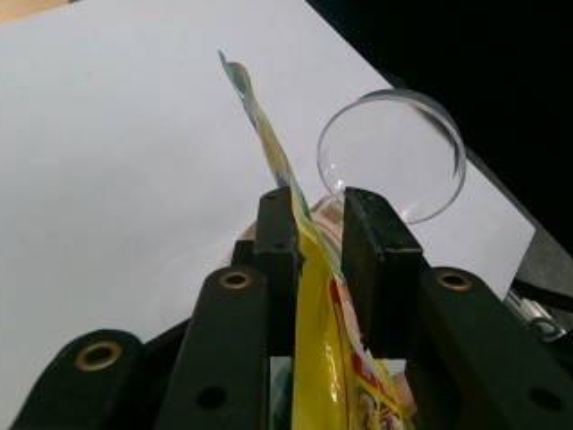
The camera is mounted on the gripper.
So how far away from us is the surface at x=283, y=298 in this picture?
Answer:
~8.1 cm.
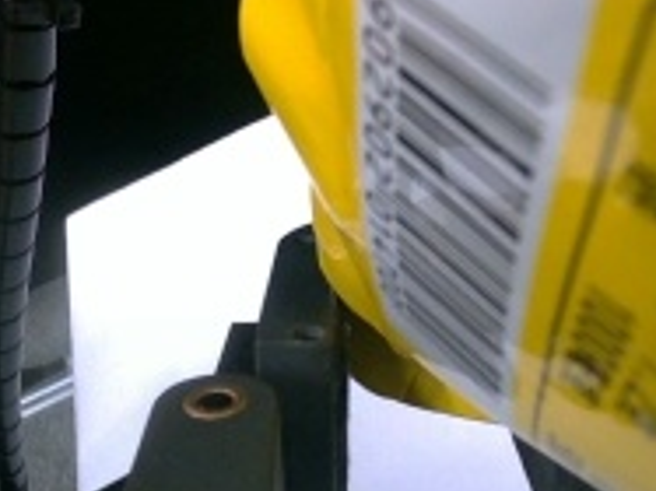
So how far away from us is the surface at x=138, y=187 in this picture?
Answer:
~38.9 cm.
